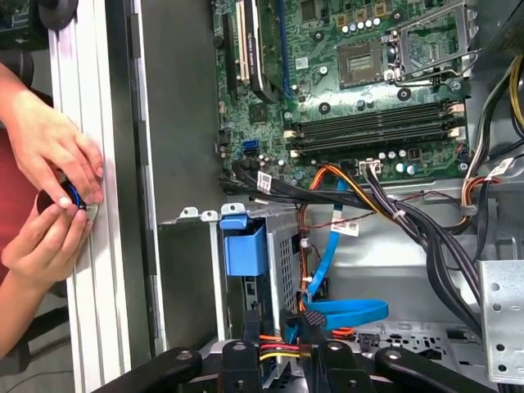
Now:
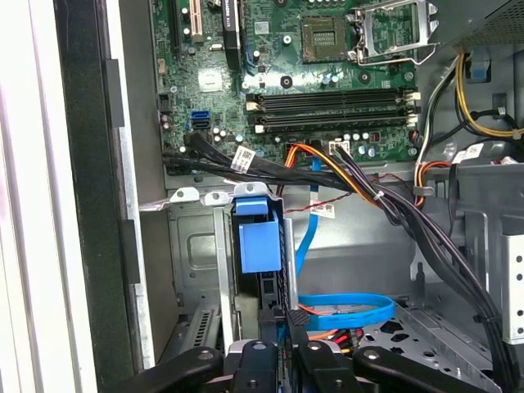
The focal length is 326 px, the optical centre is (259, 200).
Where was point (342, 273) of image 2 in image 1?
[389, 292]
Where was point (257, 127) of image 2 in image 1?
[292, 152]
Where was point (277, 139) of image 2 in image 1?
[313, 161]
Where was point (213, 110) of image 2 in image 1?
[261, 139]
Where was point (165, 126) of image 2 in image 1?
[222, 155]
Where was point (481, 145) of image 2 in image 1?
[511, 159]
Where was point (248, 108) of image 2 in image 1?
[285, 136]
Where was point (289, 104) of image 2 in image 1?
[326, 128]
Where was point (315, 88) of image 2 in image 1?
[353, 111]
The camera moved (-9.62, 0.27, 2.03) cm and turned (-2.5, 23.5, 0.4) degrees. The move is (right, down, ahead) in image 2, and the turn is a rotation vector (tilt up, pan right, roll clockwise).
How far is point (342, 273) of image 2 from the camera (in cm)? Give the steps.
Same point in image 1: (389, 292)
Lens distortion: small
Without the rotation = (389, 292) rotated by (2.5, -23.5, -0.4) degrees = (249, 270)
Shift in x = 249 - 342 = -93 px
Pixels from centre = 249 - 259 = -10 px
Depth = (focal length * move right - pixels from centre * move ahead) / shift = (326 * (-9.62) - (-10) * 2.03) / (-93) = (-3136.12 - (-20.3)) / (-93) = -3115.82 / (-93) = 33.5 cm
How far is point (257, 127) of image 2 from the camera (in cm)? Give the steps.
Same point in image 1: (292, 152)
Lens distortion: small
Without the rotation = (292, 152) rotated by (2.5, -23.5, -0.4) degrees = (154, 135)
Shift in x = 154 - 257 = -103 px
Pixels from centre = 154 - 259 = -105 px
Depth = (focal length * move right - pixels from centre * move ahead) / shift = (326 * (-9.62) - (-105) * 2.03) / (-103) = (-3136.12 - (-213.15)) / (-103) = -2922.97 / (-103) = 28.4 cm
